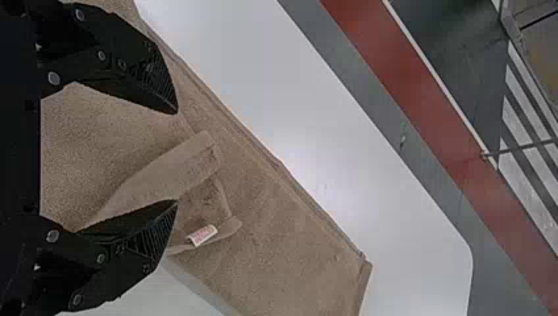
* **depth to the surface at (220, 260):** 31.1 centimeters
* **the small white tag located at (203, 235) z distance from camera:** 29.2 centimeters
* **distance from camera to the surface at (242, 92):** 38.8 centimeters
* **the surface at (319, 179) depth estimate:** 42.7 centimeters
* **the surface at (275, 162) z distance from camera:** 38.4 centimeters
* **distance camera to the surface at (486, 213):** 260.9 centimeters
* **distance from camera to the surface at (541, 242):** 316.0 centimeters
